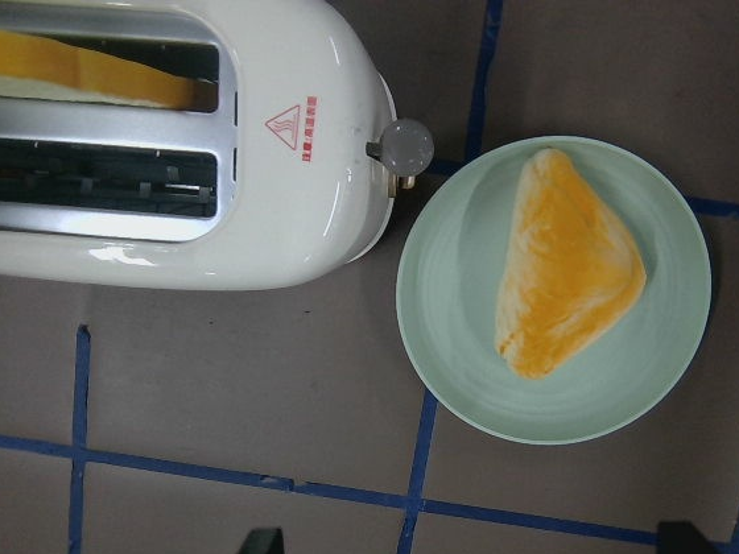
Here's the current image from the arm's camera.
Query: need to line up on the toaster at (168, 145), how much each way
No need to be exact. Write numbers in words.
Result: One hundred sixteen millimetres to the left; one hundred seventeen millimetres up
Query: Is the gripper currently to the right of the knob at (407, 143), so that it must move left?
Result: Yes
